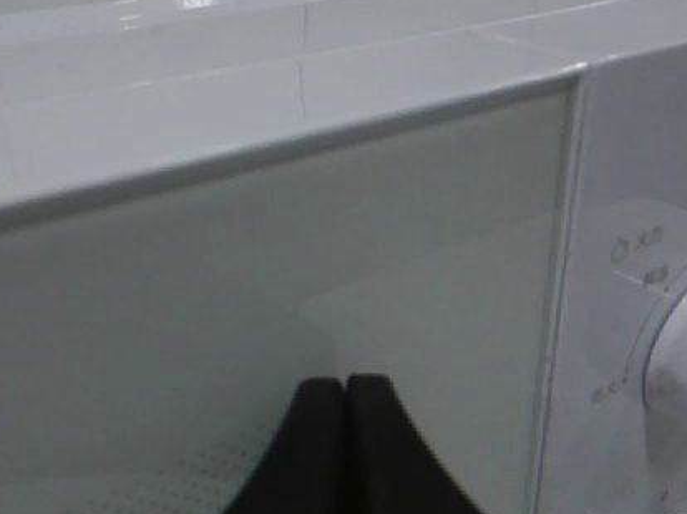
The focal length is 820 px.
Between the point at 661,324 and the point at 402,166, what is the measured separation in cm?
8.5

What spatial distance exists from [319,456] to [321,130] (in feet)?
0.134

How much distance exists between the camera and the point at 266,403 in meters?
0.116

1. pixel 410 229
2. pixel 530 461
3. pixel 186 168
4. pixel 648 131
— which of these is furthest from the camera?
pixel 530 461

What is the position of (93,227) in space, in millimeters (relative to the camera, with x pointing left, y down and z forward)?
(28, -3, 92)

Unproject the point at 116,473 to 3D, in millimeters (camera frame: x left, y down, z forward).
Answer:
(29, 28, 105)

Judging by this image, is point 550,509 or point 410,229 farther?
point 550,509

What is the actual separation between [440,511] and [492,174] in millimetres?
59

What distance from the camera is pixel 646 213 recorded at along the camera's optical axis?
0.152 metres

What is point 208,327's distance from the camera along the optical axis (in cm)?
10.5

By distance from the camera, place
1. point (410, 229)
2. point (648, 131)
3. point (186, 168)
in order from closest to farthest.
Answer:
point (186, 168) → point (410, 229) → point (648, 131)

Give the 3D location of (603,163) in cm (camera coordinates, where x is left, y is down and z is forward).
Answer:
(-4.4, -1.6, 13.9)

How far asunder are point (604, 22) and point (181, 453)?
0.108 meters

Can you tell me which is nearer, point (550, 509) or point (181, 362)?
point (181, 362)

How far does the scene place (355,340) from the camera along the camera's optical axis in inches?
4.80

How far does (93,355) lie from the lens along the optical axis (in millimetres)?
97

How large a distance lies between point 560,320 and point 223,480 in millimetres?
69

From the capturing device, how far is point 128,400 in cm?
10.2

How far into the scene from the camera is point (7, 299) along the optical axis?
89 millimetres

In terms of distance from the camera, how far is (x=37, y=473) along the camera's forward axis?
0.099 meters

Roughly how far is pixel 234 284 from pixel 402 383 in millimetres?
39

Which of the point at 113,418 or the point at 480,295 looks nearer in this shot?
the point at 113,418

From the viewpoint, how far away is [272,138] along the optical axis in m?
0.102
